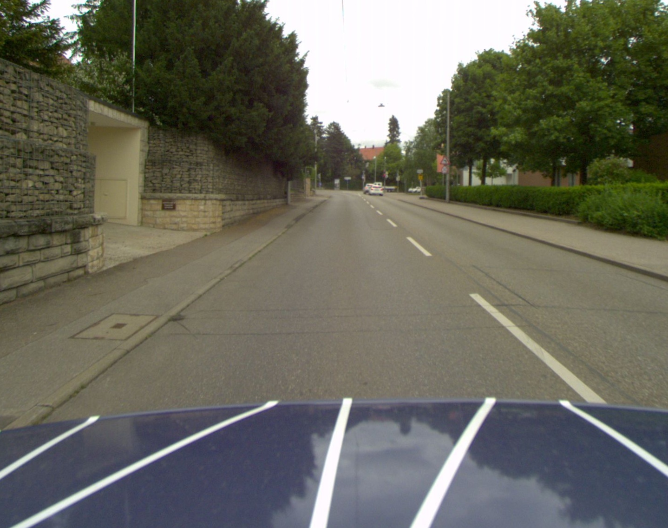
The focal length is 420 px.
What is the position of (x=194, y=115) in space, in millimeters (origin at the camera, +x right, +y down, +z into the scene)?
(-4086, -4358, 11960)

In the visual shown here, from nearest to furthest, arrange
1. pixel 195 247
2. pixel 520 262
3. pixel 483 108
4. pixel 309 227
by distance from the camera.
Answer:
pixel 520 262 → pixel 195 247 → pixel 309 227 → pixel 483 108

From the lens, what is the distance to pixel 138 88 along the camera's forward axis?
11.9m

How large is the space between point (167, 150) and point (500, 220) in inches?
489

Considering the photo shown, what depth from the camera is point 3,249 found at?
5.11 meters

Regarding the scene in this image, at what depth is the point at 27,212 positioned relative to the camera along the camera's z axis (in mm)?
5678

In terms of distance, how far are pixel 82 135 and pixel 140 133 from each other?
5123 mm

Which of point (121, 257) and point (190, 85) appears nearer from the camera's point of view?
point (121, 257)

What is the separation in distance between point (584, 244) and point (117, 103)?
43.0 feet

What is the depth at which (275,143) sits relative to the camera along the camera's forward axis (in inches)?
664

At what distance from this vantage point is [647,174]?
691 inches

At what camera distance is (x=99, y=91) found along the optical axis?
11.0 metres

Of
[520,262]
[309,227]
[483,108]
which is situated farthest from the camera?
[483,108]

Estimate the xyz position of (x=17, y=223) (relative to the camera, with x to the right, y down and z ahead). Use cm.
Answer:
(-403, -54, 553)

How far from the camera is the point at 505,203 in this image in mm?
23071

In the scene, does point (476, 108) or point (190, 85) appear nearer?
point (190, 85)

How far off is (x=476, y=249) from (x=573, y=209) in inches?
352

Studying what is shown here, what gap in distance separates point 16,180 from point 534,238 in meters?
11.6

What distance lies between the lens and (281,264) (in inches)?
358

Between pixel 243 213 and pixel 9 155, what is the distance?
11.3m

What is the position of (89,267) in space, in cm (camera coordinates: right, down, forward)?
(-383, 2, 690)

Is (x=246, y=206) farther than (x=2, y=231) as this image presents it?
Yes

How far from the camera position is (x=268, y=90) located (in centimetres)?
1416
